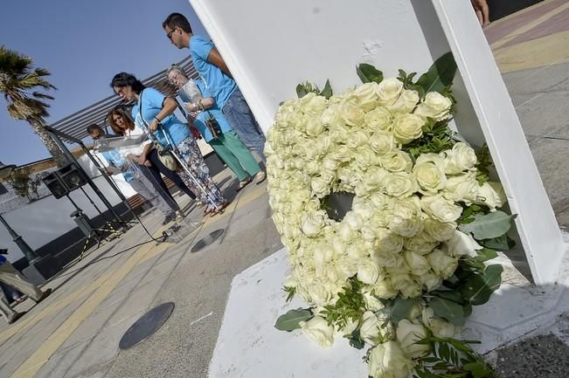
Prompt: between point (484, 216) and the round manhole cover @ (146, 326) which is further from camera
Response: the round manhole cover @ (146, 326)

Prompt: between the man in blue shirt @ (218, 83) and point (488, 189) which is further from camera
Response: the man in blue shirt @ (218, 83)

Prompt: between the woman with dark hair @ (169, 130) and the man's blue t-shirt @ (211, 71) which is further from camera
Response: the woman with dark hair

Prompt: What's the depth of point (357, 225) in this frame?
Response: 143cm

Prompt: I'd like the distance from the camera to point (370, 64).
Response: 146cm

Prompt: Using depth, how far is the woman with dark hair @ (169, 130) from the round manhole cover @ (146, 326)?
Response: 216cm

